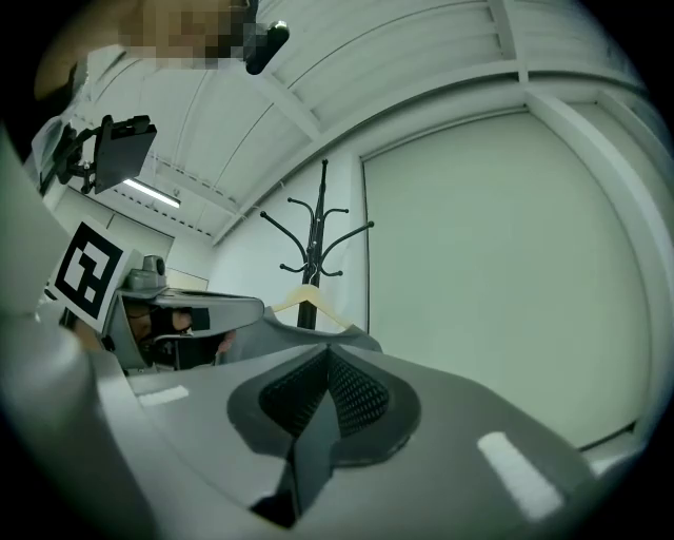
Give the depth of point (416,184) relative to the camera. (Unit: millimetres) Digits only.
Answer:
891
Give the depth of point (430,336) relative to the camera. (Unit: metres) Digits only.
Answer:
0.611
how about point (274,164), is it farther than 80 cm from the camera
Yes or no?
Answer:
yes
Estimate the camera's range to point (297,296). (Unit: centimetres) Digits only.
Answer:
42.9
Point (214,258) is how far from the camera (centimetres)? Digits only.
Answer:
339.5
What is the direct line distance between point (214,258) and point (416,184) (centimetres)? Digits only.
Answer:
434.8
